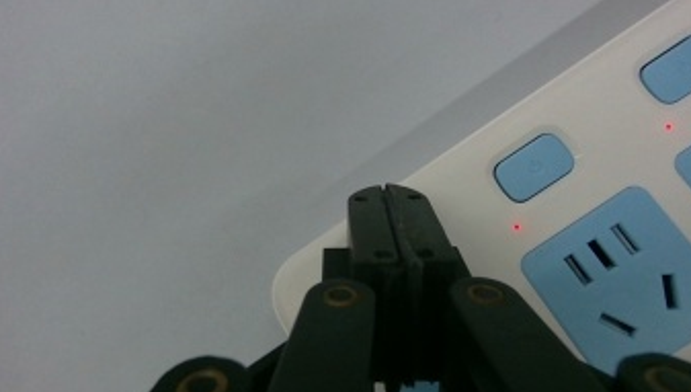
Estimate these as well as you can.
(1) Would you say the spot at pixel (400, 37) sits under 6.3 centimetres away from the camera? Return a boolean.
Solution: False
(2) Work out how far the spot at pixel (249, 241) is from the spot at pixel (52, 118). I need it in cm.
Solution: Approx. 9.5 centimetres
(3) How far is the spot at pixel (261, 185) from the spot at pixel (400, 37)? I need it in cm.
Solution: Approx. 7.0 centimetres
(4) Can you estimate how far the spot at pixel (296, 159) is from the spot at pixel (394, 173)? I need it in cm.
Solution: Approx. 3.4 centimetres
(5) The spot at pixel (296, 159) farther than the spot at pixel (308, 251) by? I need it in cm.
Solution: Approx. 4.1 centimetres
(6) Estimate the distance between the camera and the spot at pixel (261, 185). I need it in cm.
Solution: Approx. 15.3 centimetres
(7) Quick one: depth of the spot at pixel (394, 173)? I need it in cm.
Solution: Approx. 14.6 centimetres
